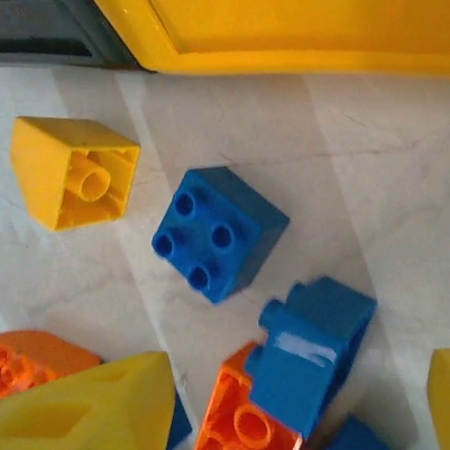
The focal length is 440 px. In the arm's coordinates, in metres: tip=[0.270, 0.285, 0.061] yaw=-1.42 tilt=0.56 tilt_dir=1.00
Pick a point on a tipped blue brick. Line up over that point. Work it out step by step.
Tipped blue brick: at (309, 351)
Spot straight below the gripper: (329, 342)
Offset right in the picture ≈ -0.005 m
Offset up in the picture ≈ -0.003 m
Picture right, in the arm's axes = (cos(yaw), sin(yaw)) = (cos(-1.42), sin(-1.42)) = (0.150, -0.989)
Picture up, in the arm's axes = (-sin(yaw), cos(yaw)) = (0.989, 0.150)
Move = offset right × picture right + offset up × picture up = -0.005 × (0.150, -0.989) + (-0.003) × (0.989, 0.150) = (-0.004, 0.004) m
Goal = tip + move = (0.270, 0.285) + (-0.004, 0.004) = (0.266, 0.289) m
Length of the move = √((-0.004)² + 0.004²) = 0.006 m
Lined up before the move (within 0.02 m)? 0.006 < 0.02, so yes
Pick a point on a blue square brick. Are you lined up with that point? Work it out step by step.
Blue square brick: at (218, 232)
Spot straight below the gripper: (329, 342)
Offset right in the picture ≈ -0.038 m
Offset up in the picture ≈ 0.024 m
Picture right, in the arm's axes = (cos(yaw), sin(yaw)) = (cos(-1.42), sin(-1.42)) = (0.150, -0.989)
Picture up, in the arm's axes = (-sin(yaw), cos(yaw)) = (0.989, 0.150)
Move = offset right × picture right + offset up × picture up = -0.038 × (0.150, -0.989) + 0.024 × (0.989, 0.150) = (0.018, 0.041) m
Goal = tip + move = (0.270, 0.285) + (0.018, 0.041) = (0.288, 0.326) m
Length of the move = √(0.018² + 0.041²) = 0.045 m
Lined up (within 0.02 m)? 0.045 ≥ 0.02, so no
